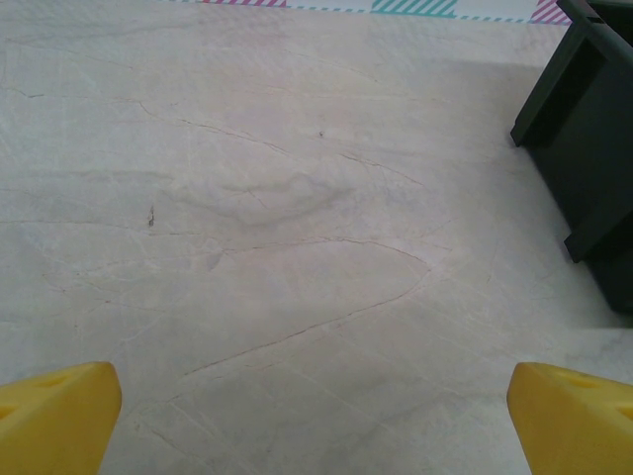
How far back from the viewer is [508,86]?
0.304m

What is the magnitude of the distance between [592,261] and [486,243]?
0.051m

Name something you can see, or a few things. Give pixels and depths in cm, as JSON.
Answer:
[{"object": "black bin", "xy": [588, 148], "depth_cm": 19.3}]

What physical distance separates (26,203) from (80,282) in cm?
6.1

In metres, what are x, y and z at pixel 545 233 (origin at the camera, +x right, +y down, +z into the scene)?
(0.127, -0.003, 0.208)

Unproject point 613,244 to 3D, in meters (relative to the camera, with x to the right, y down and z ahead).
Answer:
(0.138, 0.003, 0.175)

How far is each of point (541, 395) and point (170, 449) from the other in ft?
0.377

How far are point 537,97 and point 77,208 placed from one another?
262mm

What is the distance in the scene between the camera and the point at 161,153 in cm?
22.2

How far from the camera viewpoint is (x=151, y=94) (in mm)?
258

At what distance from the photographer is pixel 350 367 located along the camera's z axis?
0.505ft

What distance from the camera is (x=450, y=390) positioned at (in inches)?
5.95

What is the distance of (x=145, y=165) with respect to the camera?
8.48 inches

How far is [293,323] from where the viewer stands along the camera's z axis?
0.164 metres

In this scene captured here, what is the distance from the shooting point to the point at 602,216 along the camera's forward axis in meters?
0.172

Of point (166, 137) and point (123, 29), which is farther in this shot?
point (123, 29)

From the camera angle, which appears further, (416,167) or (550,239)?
(416,167)

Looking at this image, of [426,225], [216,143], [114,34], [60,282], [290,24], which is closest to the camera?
[60,282]
